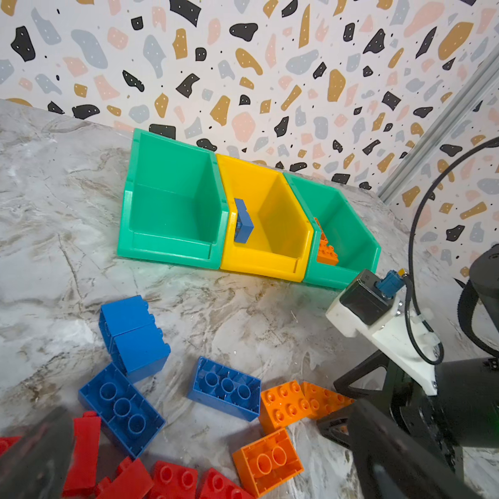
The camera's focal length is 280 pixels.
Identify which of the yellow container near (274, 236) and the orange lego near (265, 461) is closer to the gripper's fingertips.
orange lego

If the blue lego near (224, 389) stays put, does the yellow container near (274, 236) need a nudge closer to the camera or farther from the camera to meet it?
closer

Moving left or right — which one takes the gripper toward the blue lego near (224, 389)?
right

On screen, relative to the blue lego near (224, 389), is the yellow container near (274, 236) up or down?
up

